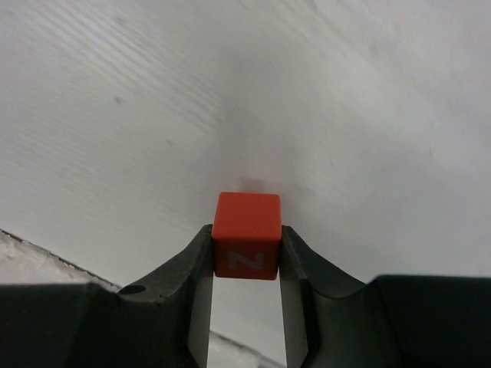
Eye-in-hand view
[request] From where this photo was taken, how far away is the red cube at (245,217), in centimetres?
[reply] about 13.1 cm
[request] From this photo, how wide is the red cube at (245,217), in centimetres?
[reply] about 2.8 cm
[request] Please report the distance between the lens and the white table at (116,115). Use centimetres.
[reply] about 14.6 cm
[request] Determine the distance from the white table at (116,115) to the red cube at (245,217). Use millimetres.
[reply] about 81 mm
